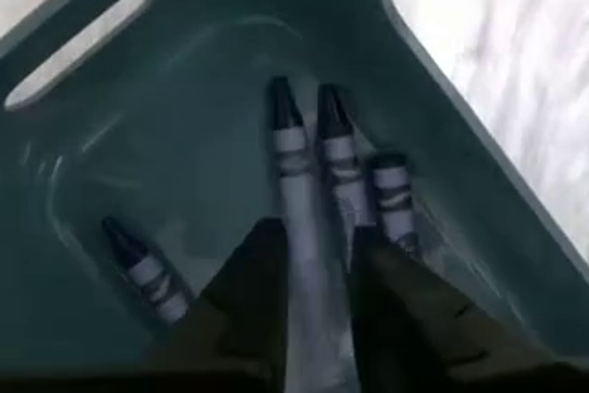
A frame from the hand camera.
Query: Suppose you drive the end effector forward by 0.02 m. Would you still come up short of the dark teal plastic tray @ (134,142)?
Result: yep
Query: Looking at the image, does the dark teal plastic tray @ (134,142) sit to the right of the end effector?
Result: nope
